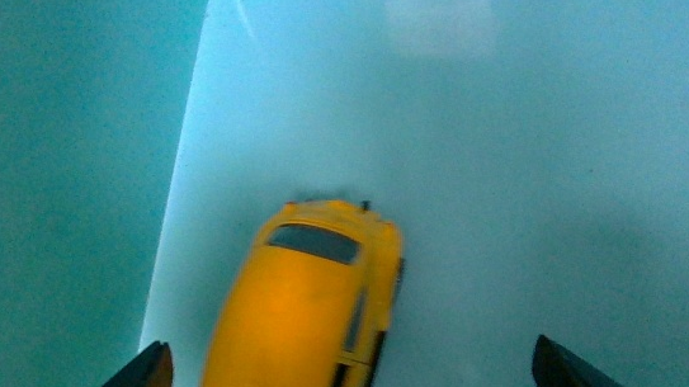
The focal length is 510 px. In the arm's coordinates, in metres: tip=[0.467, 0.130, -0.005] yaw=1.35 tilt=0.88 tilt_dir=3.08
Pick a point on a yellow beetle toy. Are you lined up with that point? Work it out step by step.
Yellow beetle toy: at (293, 377)
Going straight down, the gripper lands at: (353, 359)
Error right in the picture ~ -0.013 m
Error up in the picture ~ -0.004 m
Picture right, in the arm's axes = (cos(yaw), sin(yaw)) = (cos(1.35), sin(1.35)) = (0.219, 0.976)
Picture up, in the arm's axes = (-sin(yaw), cos(yaw)) = (-0.976, 0.219)
Move = error right * picture right + error up * picture up = -0.013 * (0.219, 0.976) + (-0.004) * (-0.976, 0.219) = (0.001, -0.014) m
Goal = tip + move = (0.467, 0.130) + (0.001, -0.014) = (0.468, 0.116) m
Length of the move = sqrt(0.001**2 + (-0.014)**2) = 0.014 m
Lined up (within 0.02 m)? 0.014 < 0.02, so yes
